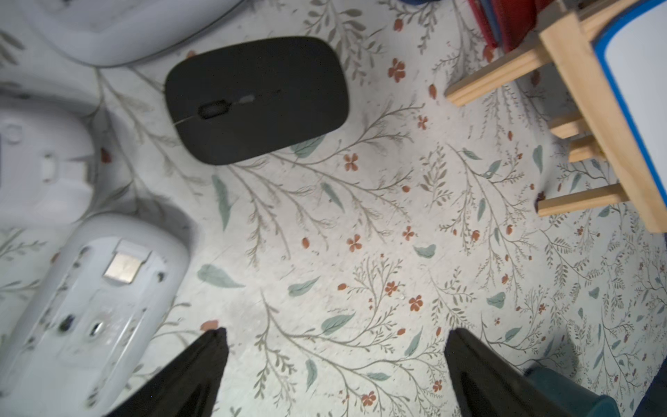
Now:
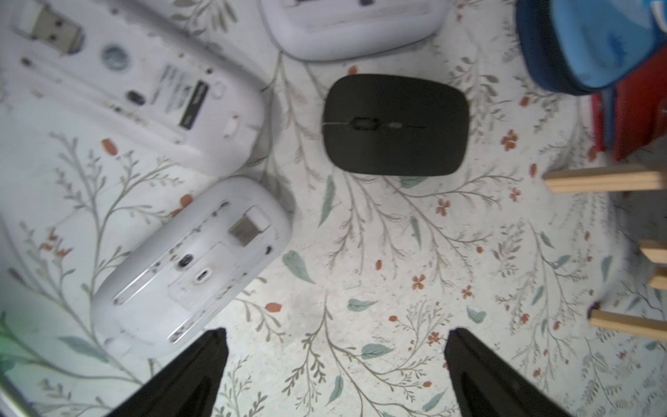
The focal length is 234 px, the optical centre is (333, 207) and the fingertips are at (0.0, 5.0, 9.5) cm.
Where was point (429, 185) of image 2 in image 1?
[327, 145]
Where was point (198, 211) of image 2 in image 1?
[60, 268]
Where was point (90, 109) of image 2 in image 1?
out of view
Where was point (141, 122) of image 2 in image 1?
out of view
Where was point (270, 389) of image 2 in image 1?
[241, 400]
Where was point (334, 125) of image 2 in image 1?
[183, 123]
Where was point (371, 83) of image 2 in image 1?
[205, 64]
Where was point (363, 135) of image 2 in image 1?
[217, 121]
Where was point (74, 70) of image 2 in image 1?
out of view
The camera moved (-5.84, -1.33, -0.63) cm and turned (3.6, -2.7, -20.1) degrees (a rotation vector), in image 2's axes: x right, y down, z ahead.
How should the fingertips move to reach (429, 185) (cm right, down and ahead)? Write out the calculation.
In image 1: (327, 145)
Lens distortion: small
Without the rotation = (327, 145) rotated by (-3.6, 2.7, 20.1) degrees = (357, 164)
Parallax in x = 357 - 429 = -72 px
Pixels from centre = 357 - 333 = 24 px
Depth = (focal length · move right - pixels from centre · move ahead) / parallax = (234 · (-5.84) - 24 · (-0.63)) / (-72) = (-1366.56 - (-15.12)) / (-72) = -1351.44 / (-72) = 18.8 cm
Right of the camera = (x - centre x) · depth / focal length = (429 - 333) · 18.8 / 234 = 7.7 cm
Down from the camera = (y - centre y) · depth / focal length = (185 - 207) · 18.8 / 234 = -1.8 cm
Offset = (right, down, depth) - fingertips = (7.7, -1.8, 18.8) - (0.0, 5.0, 9.5) = (7.7, -6.8, 9.3) cm
Between the fingers? no
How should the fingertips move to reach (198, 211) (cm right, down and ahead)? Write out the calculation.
In image 1: (60, 268)
Lens distortion: small
Without the rotation = (60, 268) rotated by (-3.6, 2.7, 20.1) degrees = (77, 188)
Parallax in x = 77 - 198 = -121 px
Pixels from centre = 77 - 333 = -256 px
Depth = (focal length · move right - pixels from centre · move ahead) / parallax = (234 · (-5.84) - (-256) · (-0.63)) / (-121) = (-1366.56 - 161.28) / (-121) = -1527.84 / (-121) = 12.6 cm
Right of the camera = (x - centre x) · depth / focal length = (198 - 333) · 12.6 / 234 = -7.3 cm
Down from the camera = (y - centre y) · depth / focal length = (211 - 207) · 12.6 / 234 = 0.2 cm
Offset = (right, down, depth) - fingertips = (-7.3, 0.2, 12.6) - (0.0, 5.0, 9.5) = (-7.3, -4.8, 3.1) cm
Between the fingers? no
